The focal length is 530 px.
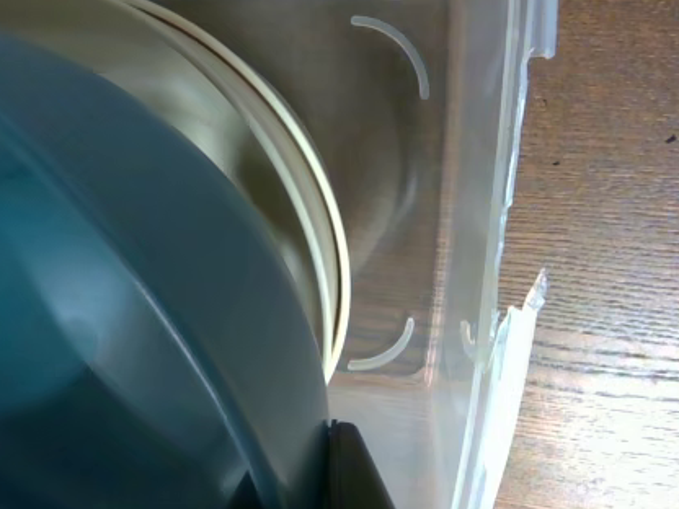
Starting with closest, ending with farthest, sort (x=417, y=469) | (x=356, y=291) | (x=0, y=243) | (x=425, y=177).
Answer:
1. (x=0, y=243)
2. (x=425, y=177)
3. (x=356, y=291)
4. (x=417, y=469)

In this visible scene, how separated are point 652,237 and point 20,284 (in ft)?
0.69

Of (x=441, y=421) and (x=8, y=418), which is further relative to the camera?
(x=441, y=421)

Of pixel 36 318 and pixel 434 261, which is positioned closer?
pixel 36 318

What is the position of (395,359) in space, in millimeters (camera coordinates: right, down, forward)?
(25, 47, 240)

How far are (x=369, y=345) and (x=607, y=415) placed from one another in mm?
105

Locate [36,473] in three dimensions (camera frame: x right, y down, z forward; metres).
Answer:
(-0.084, 0.061, 0.138)

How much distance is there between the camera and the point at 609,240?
20.5 centimetres

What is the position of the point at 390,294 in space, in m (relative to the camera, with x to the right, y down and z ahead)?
(0.021, 0.017, 0.227)

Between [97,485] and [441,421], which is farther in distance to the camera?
[441,421]

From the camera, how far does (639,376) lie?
224 millimetres

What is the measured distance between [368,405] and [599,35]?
0.575 feet

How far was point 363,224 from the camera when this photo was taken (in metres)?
0.22

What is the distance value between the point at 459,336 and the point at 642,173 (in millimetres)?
92

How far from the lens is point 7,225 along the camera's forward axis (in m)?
0.13

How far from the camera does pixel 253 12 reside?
0.19 m

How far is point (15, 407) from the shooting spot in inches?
5.52

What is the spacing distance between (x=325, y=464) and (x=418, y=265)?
0.491 feet

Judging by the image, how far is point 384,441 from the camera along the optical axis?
0.846 feet

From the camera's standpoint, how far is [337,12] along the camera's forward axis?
189mm

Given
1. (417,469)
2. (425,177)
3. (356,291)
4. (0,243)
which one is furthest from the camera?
(417,469)

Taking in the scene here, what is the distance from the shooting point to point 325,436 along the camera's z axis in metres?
0.09
